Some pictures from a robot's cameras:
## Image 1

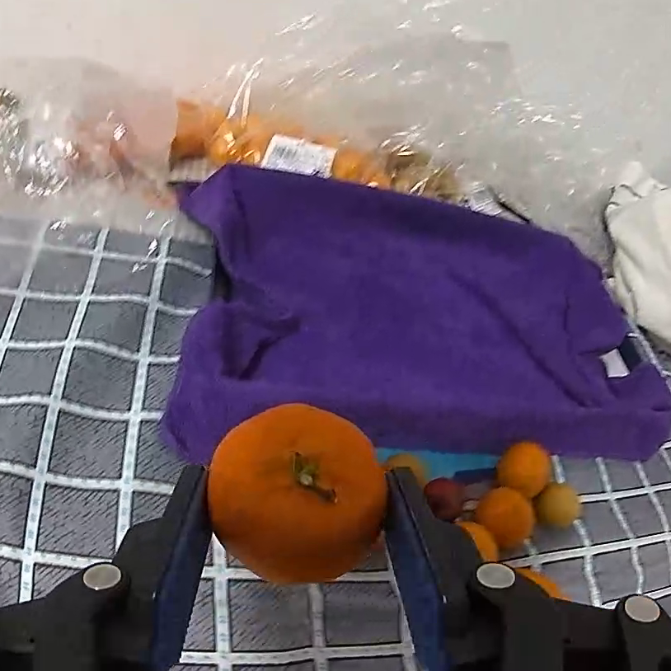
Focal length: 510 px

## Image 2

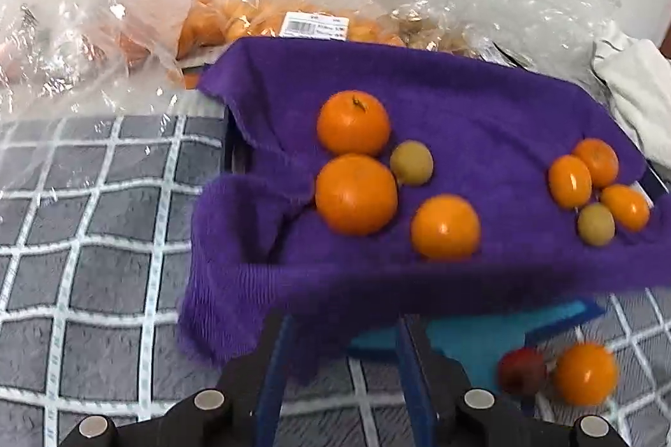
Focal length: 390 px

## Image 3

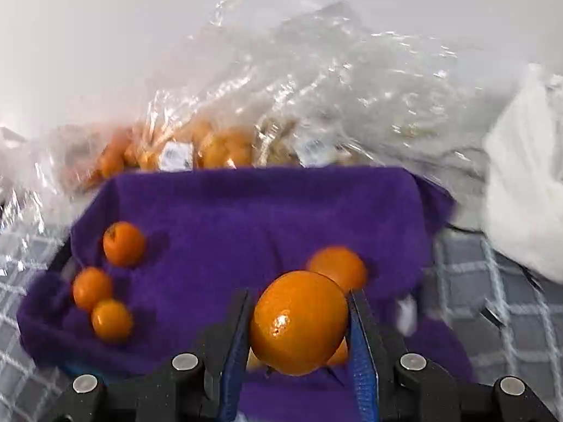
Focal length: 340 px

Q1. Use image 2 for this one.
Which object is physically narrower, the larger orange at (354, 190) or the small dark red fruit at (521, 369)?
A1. The small dark red fruit

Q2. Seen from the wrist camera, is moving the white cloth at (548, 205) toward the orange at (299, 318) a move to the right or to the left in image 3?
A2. Left

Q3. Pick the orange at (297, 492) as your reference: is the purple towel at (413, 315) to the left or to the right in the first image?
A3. Right

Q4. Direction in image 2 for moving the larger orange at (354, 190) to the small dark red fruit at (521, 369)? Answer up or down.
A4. Down

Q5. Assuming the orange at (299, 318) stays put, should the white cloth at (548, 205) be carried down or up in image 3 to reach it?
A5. Down

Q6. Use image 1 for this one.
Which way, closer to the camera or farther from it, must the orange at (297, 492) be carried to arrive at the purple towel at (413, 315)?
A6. Farther

